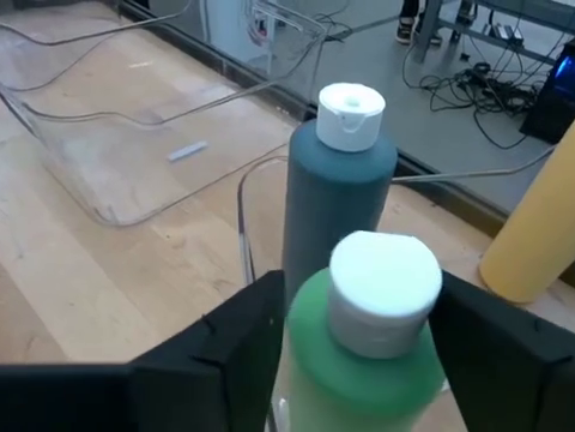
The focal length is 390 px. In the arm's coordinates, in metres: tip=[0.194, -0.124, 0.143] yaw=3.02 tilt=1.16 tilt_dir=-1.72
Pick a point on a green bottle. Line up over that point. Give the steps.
Green bottle: at (377, 342)
Spot straight below the gripper: (354, 283)
Error right in the picture ≈ 0.004 m
Error up in the picture ≈ -0.022 m
Picture right, in the arm's axes = (cos(yaw), sin(yaw)) = (cos(3.02), sin(3.02)) = (-0.993, 0.121)
Picture up, in the arm's axes = (-sin(yaw), cos(yaw)) = (-0.121, -0.993)
Move = error right × picture right + error up × picture up = 0.004 × (-0.993, 0.121) + (-0.022) × (-0.121, -0.993) = (-0.001, 0.022) m
Target = tip + move = (0.194, -0.124) + (-0.001, 0.022) = (0.193, -0.102) m
Distance to move = √((-0.001)² + 0.022²) = 0.022 m
Lined up before the move (within 0.02 m)? 0.022 ≥ 0.02, so no
